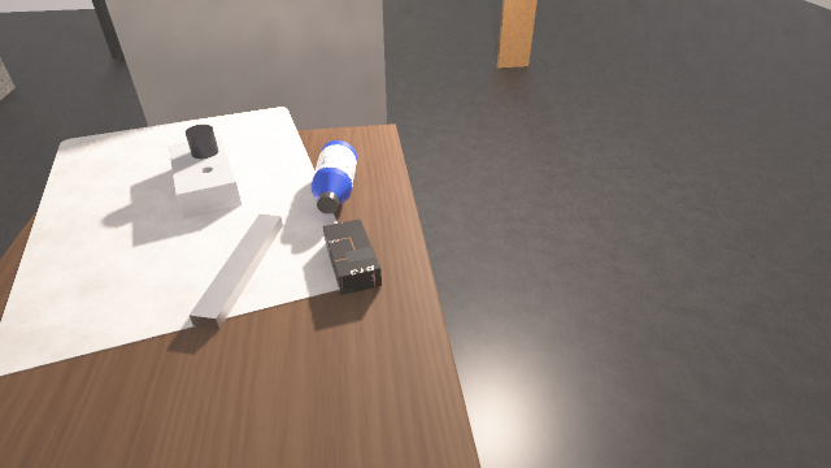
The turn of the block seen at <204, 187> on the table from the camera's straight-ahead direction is 24°.
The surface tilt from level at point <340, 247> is 0°.
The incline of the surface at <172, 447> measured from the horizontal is 0°.
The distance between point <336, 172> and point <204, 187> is 19.3 centimetres.
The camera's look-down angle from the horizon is 38°.
